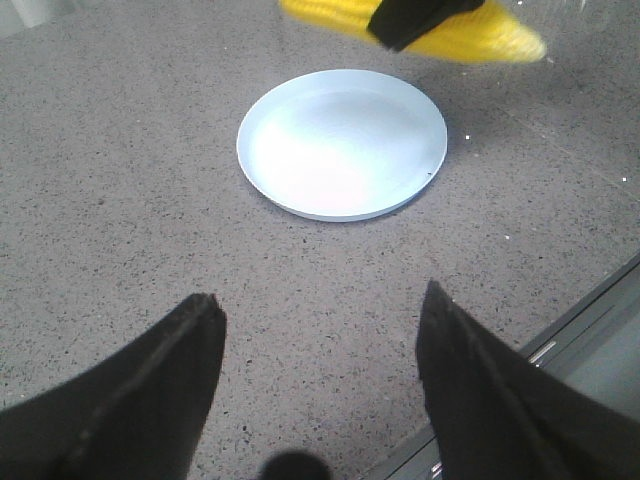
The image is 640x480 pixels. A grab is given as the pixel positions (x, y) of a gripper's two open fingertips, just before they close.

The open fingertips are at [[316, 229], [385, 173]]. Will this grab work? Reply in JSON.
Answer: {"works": false, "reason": "finger_hits_object"}

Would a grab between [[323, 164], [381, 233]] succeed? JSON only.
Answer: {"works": true}

